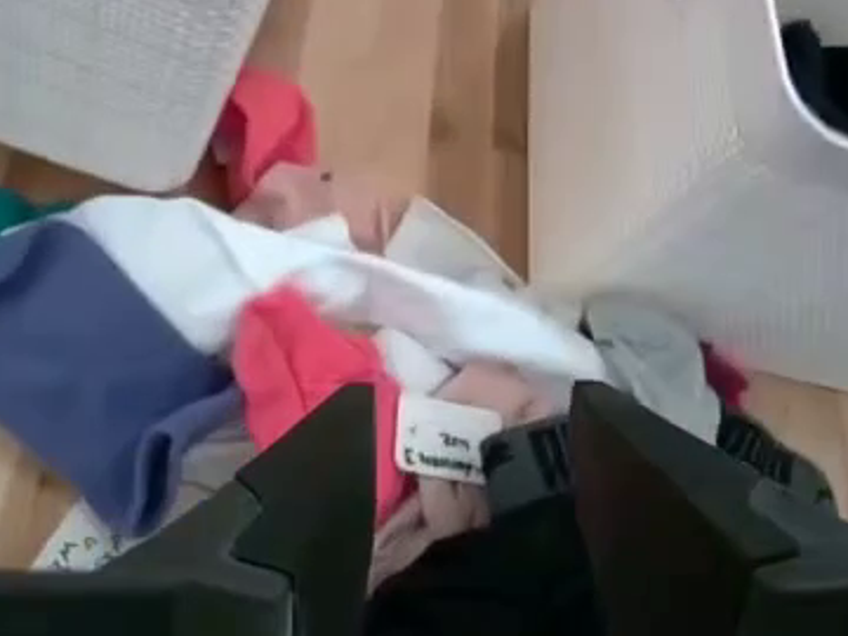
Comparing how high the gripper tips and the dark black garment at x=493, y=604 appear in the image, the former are higher.
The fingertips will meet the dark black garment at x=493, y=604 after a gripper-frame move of 24 mm right, 144 mm down and 117 mm forward.
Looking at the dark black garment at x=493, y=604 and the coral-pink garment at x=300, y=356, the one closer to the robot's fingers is the dark black garment.
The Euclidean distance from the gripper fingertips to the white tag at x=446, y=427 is 229 mm.
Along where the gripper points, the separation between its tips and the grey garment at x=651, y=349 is 231 mm.
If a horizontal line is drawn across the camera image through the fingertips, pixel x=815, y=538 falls below it.
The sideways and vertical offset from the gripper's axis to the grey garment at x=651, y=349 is 110 mm right and 99 mm down.
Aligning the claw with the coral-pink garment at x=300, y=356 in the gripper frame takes 52 mm left and 88 mm down.
